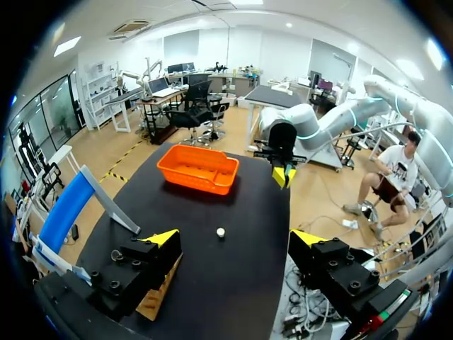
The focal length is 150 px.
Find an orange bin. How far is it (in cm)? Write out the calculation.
Location: (199, 168)
Edge pixels: (192, 189), (202, 147)
Size in the image = sqrt((202 - 192)^2 + (189 - 147)^2) = 43 px
Physical size ≈ 17.2 cm
Distance = focal length * physical size / size in the image = 150 * 17.2 / 43 = 60.0 cm
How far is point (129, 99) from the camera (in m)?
3.414
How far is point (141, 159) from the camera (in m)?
1.853
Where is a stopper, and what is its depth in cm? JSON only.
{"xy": [221, 231], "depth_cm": 42.3}
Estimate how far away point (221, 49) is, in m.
3.610
